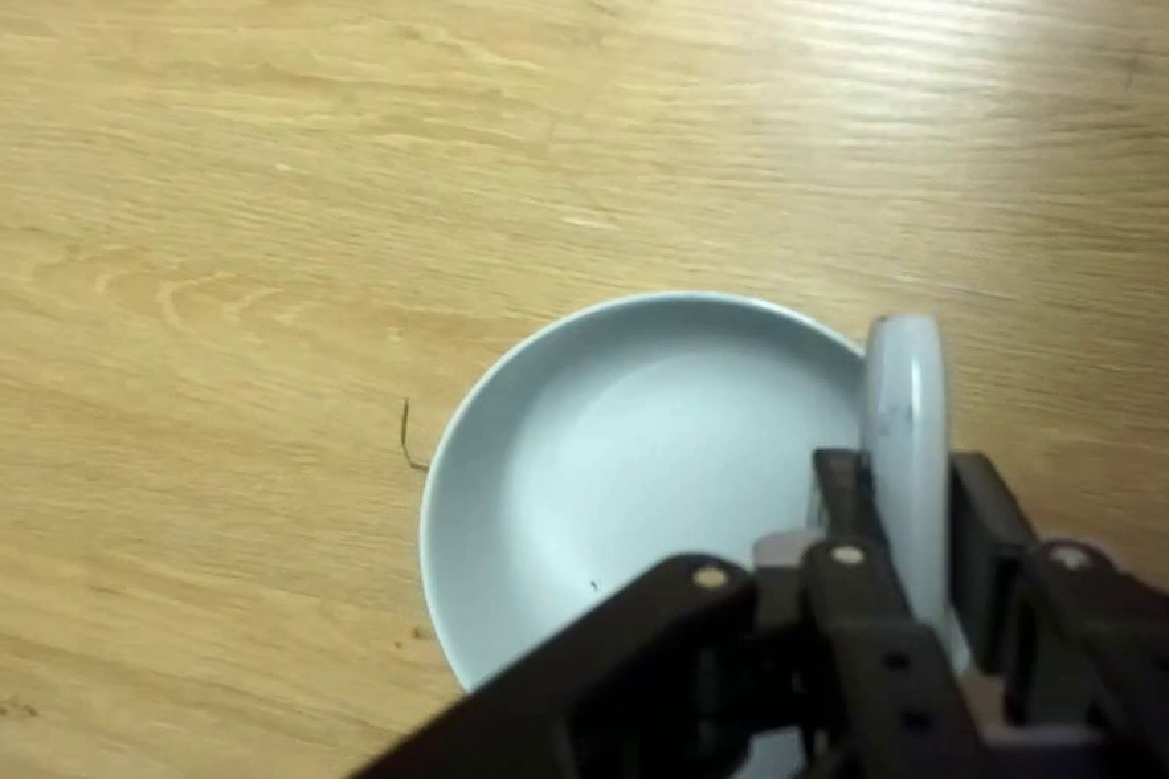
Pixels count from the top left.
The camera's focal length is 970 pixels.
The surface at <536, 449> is 15 millimeters above the table.
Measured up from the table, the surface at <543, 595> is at 15 millimeters.
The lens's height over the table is 349 millimeters.
